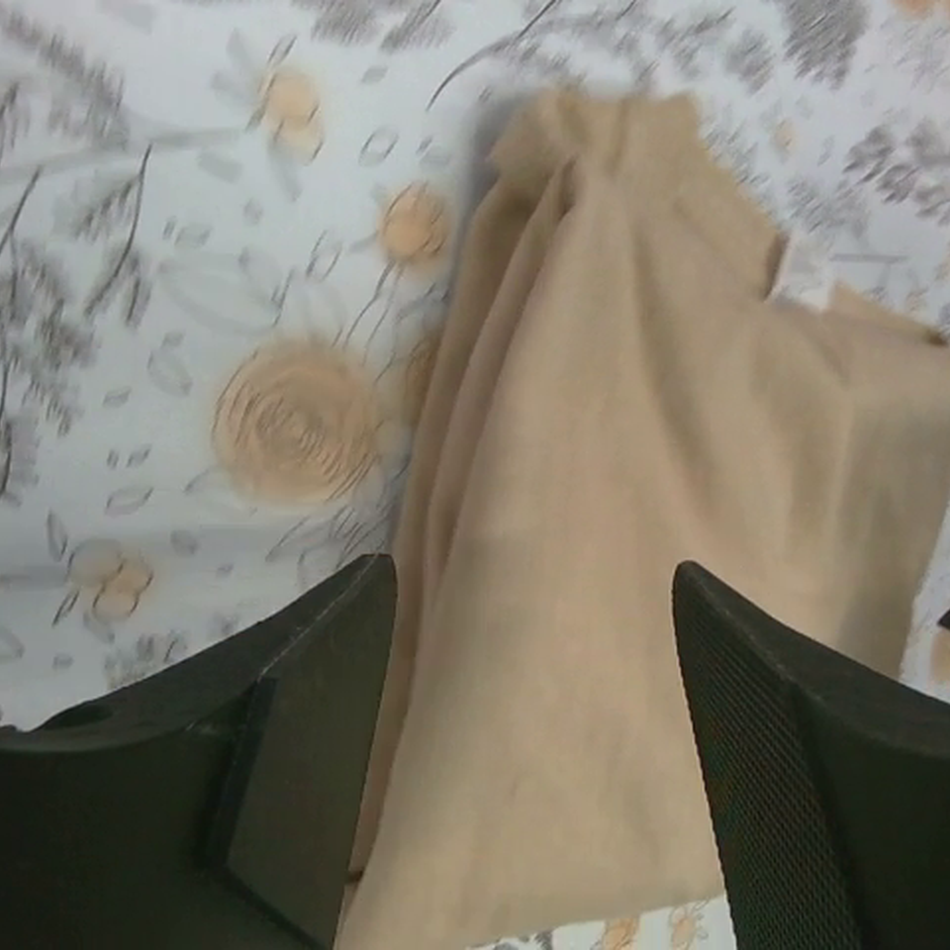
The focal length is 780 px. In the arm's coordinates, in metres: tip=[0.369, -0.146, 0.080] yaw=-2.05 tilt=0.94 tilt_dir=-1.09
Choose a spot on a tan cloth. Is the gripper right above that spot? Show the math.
Tan cloth: at (636, 416)
Spot straight below the gripper: (431, 541)
Error right in the picture ≈ 0.055 m
Error up in the picture ≈ 0.027 m
Picture right, in the arm's axes = (cos(yaw), sin(yaw)) = (cos(-2.05), sin(-2.05)) = (-0.461, -0.887)
Picture up, in the arm's axes = (-sin(yaw), cos(yaw)) = (0.887, -0.461)
Move = error right · picture right + error up · picture up = 0.055 · (-0.461, -0.887) + 0.027 · (0.887, -0.461) = (-0.001, -0.061) m
New position = tip + move = (0.369, -0.146) + (-0.001, -0.061) = (0.368, -0.207) m
Distance to move = √((-0.001)² + (-0.061)²) = 0.061 m
Lined up (within 0.02 m)? 0.061 ≥ 0.02, so no
